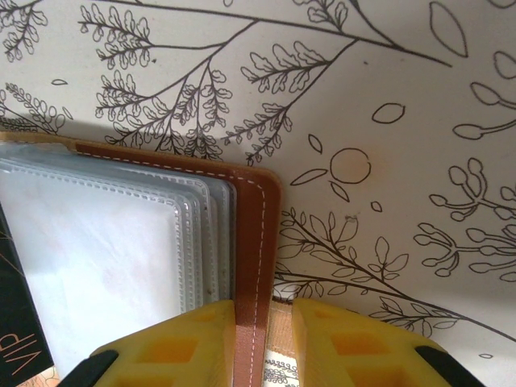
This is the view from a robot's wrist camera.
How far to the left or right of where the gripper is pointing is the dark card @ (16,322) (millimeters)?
left 86
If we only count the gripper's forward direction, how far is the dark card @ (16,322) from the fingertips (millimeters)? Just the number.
10
